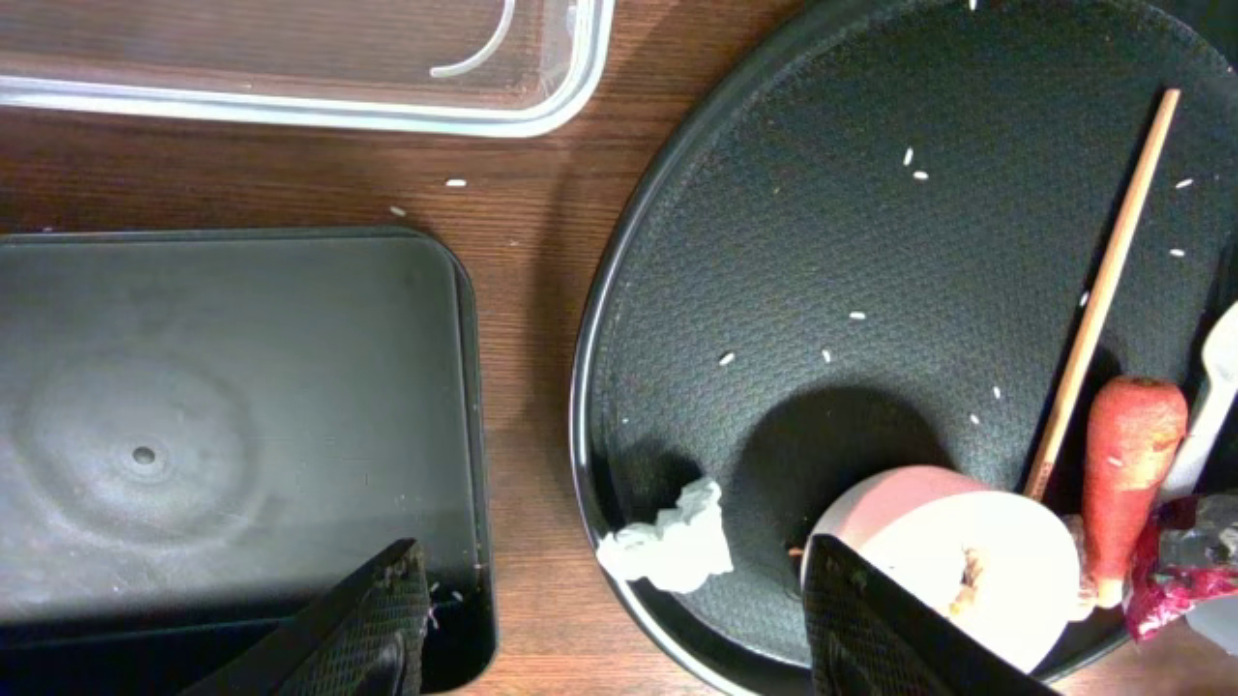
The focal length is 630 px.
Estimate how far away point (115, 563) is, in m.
0.26
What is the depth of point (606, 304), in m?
0.23
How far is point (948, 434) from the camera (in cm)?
29.2
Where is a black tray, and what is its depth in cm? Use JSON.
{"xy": [784, 232], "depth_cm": 25.0}
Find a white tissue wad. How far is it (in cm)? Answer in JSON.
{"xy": [672, 551], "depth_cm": 25.9}
